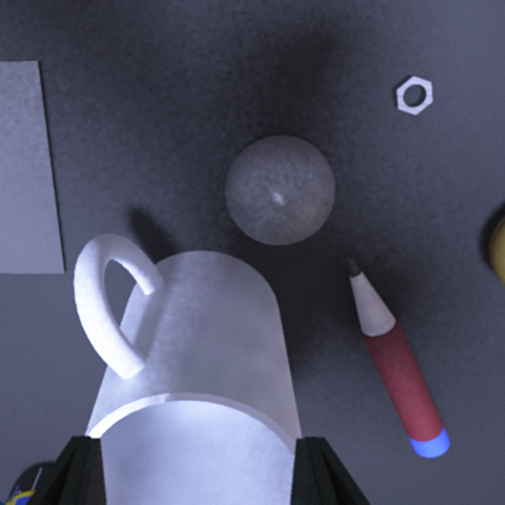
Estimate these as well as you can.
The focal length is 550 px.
Question: In the tool frame, what's the up-or-down component of the offset to the nut at pixel (420, 102) from the tool axis? Tell me briefly.
Answer: Estimate: 4.4 cm up.

Question: Robot hand: nearer to the ball at pixel (280, 189) or to the mug at pixel (189, 355)? Tell me briefly.
Answer: That's the mug.

Question: Along the approach direction, how far is the nut at pixel (420, 102) past the fingertips? Tell me briefly.
Answer: 14.4 cm.

Question: In the end effector's frame, what's the up/down move from the current aim to pixel (259, 6)? Tell me briefly.
Answer: Go 7.8 cm up.

Question: Is the gripper to the left of the nut at pixel (420, 102) in the image? (yes/no)
Answer: Yes.

Question: Determine the left-right offset of the marker at pixel (398, 368) from the fingertips. Tell me briefly.
Answer: I'd say 9.2 cm right.

